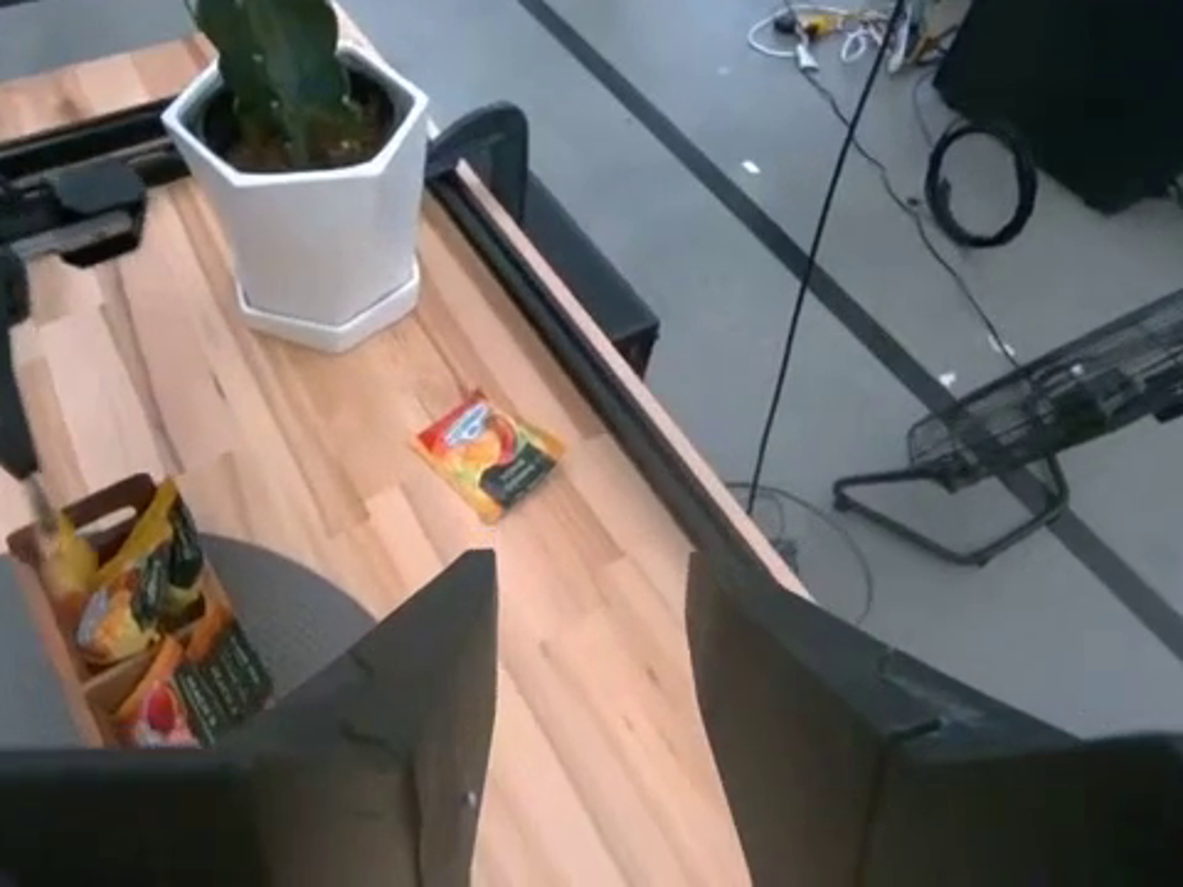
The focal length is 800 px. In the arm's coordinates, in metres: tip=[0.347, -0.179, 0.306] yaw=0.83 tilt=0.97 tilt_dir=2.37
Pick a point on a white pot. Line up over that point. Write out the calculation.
White pot: at (321, 225)
Going straight down, the gripper lands at: (520, 881)
Gap right in the image ≈ -0.115 m
Gap up in the image ≈ 0.307 m
Image right, in the arm's axes = (cos(yaw), sin(yaw)) = (cos(0.83), sin(0.83)) = (0.675, 0.738)
Image up, in the arm's axes = (-sin(yaw), cos(yaw)) = (-0.738, 0.675)
Move = gap right × image right + gap up × image up = -0.115 × (0.675, 0.738) + 0.307 × (-0.738, 0.675) = (-0.304, 0.122) m
New position = tip + move = (0.347, -0.179) + (-0.304, 0.122) = (0.043, -0.057) m
Length of the move = √((-0.304)² + 0.122²) = 0.328 m
Lined up before moving (within 0.02 m)? 0.328 ≥ 0.02, so no
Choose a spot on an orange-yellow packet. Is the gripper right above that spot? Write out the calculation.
Orange-yellow packet: at (491, 454)
Going straight down, the gripper lands at: (520, 881)
Gap right in the image ≈ -0.019 m
Gap up in the image ≈ 0.228 m
Image right, in the arm's axes = (cos(yaw), sin(yaw)) = (cos(0.83), sin(0.83)) = (0.675, 0.738)
Image up, in the arm's axes = (-sin(yaw), cos(yaw)) = (-0.738, 0.675)
Move = gap right × image right + gap up × image up = -0.019 × (0.675, 0.738) + 0.228 × (-0.738, 0.675) = (-0.181, 0.140) m
New position = tip + move = (0.347, -0.179) + (-0.181, 0.140) = (0.166, -0.039) m
Length of the move = √((-0.181)² + 0.140²) = 0.229 m
Lined up (within 0.02 m)? 0.229 ≥ 0.02, so no
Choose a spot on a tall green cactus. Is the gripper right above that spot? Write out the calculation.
Tall green cactus: at (272, 35)
Going straight down, the gripper lands at: (520, 881)
Gap right in the image ≈ -0.129 m
Gap up in the image ≈ 0.338 m
Image right, in the arm's axes = (cos(yaw), sin(yaw)) = (cos(0.83), sin(0.83)) = (0.675, 0.738)
Image up, in the arm's axes = (-sin(yaw), cos(yaw)) = (-0.738, 0.675)
Move = gap right × image right + gap up × image up = -0.129 × (0.675, 0.738) + 0.338 × (-0.738, 0.675) = (-0.337, 0.133) m
New position = tip + move = (0.347, -0.179) + (-0.337, 0.133) = (0.010, -0.046) m
Length of the move = √((-0.337)² + 0.133²) = 0.362 m
Lined up (within 0.02 m)? 0.362 ≥ 0.02, so no
